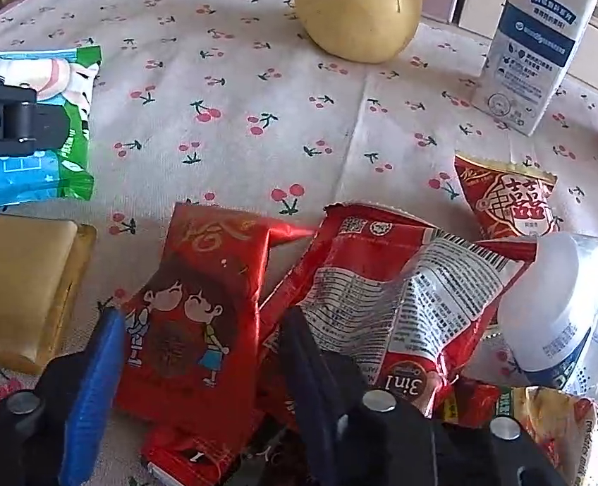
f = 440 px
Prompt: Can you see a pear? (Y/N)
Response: Y

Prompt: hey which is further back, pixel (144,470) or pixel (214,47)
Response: pixel (214,47)

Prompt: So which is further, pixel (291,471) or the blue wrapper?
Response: blue wrapper

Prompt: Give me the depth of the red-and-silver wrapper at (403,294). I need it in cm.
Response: 12.2

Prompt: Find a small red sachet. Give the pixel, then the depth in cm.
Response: (512,195), 16.0cm

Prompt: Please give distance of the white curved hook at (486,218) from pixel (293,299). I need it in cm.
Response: no white curved hook visible

